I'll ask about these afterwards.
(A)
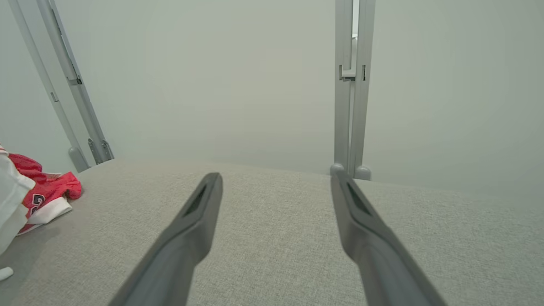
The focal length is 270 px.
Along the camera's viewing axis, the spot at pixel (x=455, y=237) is 308 mm out.
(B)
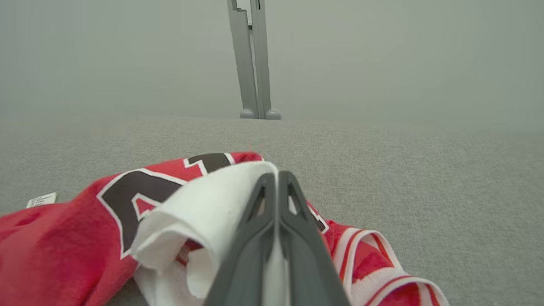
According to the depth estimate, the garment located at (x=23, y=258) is 141 mm from the camera.
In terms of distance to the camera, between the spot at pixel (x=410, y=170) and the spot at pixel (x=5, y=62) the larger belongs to the spot at pixel (x=5, y=62).
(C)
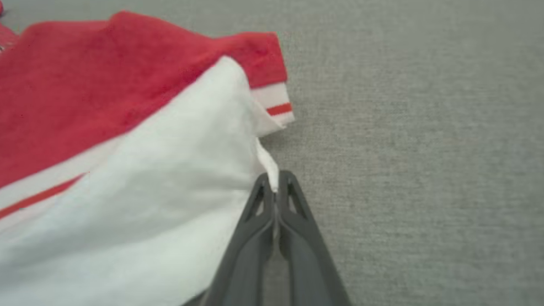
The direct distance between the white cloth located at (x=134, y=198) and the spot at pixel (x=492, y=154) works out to 139 mm.
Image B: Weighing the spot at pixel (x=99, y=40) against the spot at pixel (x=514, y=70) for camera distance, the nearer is the spot at pixel (x=514, y=70).
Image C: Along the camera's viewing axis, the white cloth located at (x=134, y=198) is 86 mm out.
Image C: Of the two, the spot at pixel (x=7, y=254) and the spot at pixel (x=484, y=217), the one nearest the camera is the spot at pixel (x=7, y=254).
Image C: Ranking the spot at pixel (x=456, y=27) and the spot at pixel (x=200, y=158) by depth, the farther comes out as the spot at pixel (x=456, y=27).
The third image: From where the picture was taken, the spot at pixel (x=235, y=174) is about 99 mm away.
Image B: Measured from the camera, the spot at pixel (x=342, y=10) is 537 mm away.
